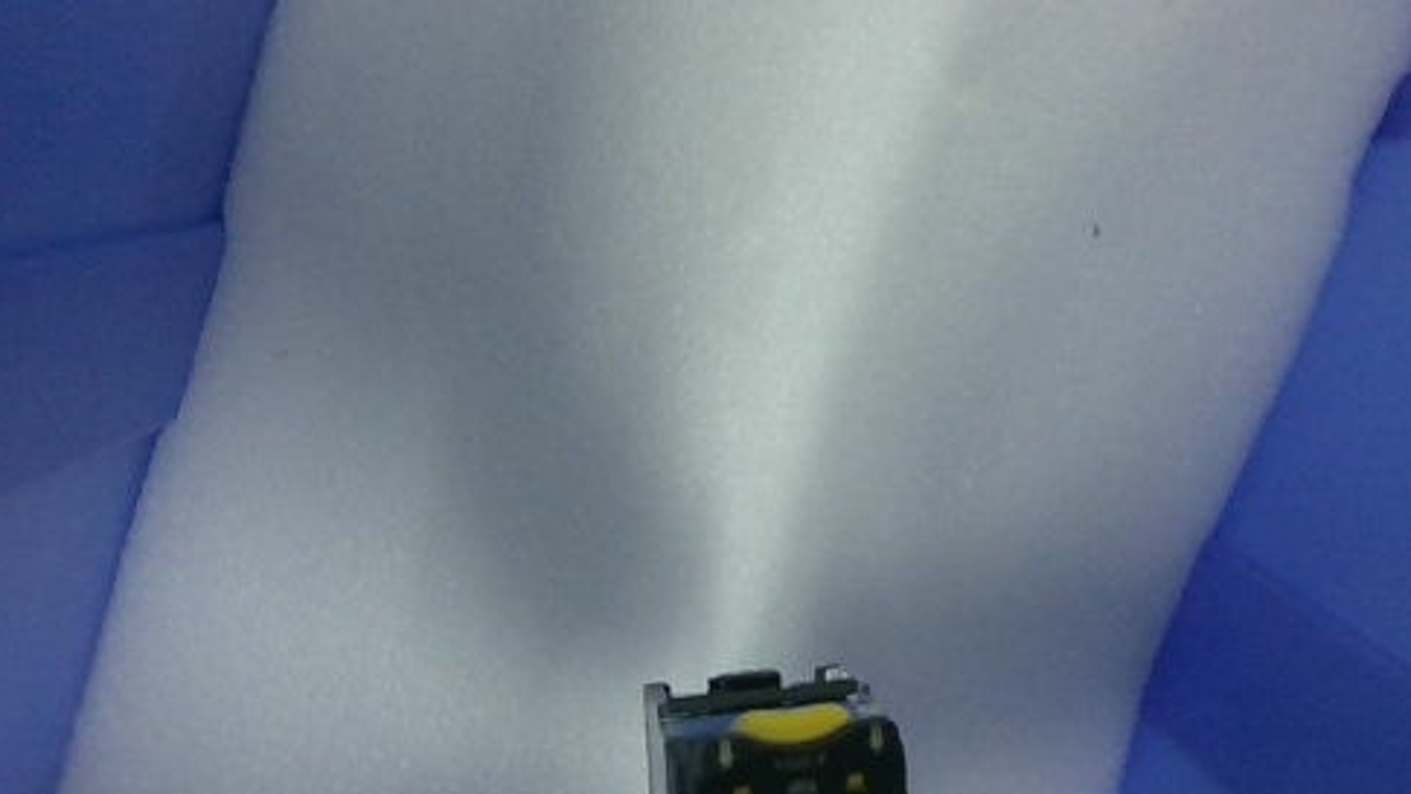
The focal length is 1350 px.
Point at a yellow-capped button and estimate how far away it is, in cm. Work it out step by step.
Pixel: (795, 725)
Edge pixels: (731, 732), (850, 721)
Span in the image = √((850 - 731)² + (732 - 721)²) = 120 px
Actual span ≈ 1.5 cm
Distance = focal length · actual span / span in the image = 1350 · 1.5 / 120 = 16.9 cm
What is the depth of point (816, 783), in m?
0.169
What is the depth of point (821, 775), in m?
0.169
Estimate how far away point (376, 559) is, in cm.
22.1
